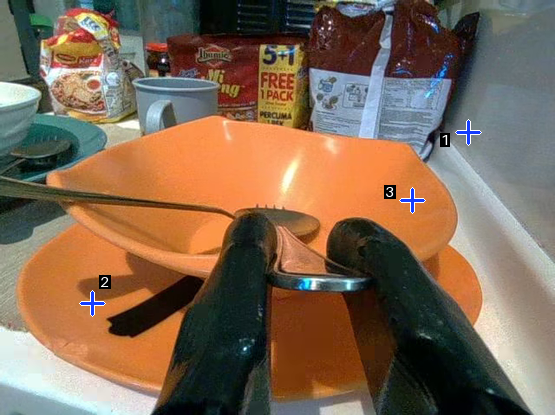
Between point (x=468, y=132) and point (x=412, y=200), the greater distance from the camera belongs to point (x=468, y=132).
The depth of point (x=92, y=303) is 16.1 cm.
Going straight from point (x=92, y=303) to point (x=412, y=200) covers 16.6 cm.
